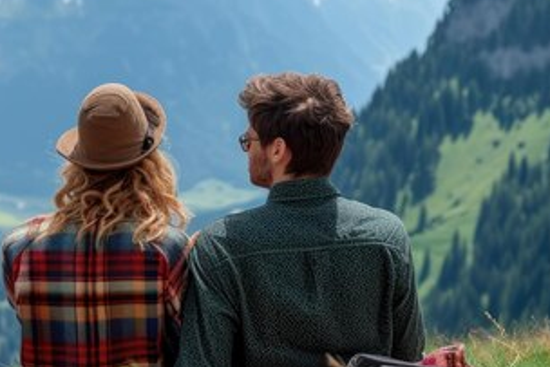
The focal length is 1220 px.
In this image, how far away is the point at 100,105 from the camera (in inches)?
299

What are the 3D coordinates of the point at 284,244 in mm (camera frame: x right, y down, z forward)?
(61, 377, 7453)

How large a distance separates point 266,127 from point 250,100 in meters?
0.19

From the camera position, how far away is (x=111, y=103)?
7.57 meters

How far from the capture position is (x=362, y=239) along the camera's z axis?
753 centimetres

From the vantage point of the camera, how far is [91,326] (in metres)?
7.79

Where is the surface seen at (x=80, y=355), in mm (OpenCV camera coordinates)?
(-1252, 1107, 7822)

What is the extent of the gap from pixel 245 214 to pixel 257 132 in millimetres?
505

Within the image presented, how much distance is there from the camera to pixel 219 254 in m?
7.50

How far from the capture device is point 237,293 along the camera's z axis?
24.5ft

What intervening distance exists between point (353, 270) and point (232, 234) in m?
0.78

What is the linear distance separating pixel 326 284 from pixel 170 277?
100 centimetres

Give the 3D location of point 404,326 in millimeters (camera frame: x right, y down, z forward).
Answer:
(829, 917, 7818)

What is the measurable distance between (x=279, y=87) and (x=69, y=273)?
71.5 inches

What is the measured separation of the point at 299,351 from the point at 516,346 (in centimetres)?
631

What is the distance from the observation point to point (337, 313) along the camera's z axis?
757 cm

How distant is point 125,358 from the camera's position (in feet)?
25.8

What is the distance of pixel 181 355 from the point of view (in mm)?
7463
